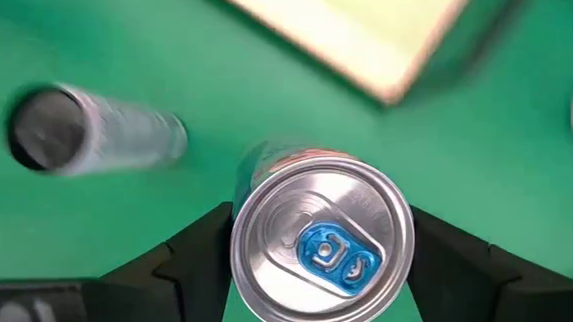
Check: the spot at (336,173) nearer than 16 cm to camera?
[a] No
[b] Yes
[b] Yes
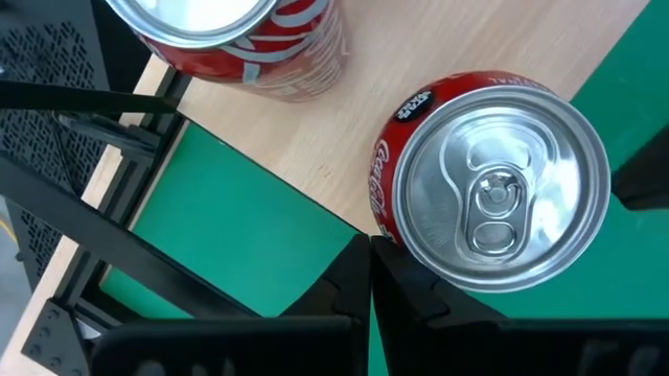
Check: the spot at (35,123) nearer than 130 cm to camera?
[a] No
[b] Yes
[b] Yes
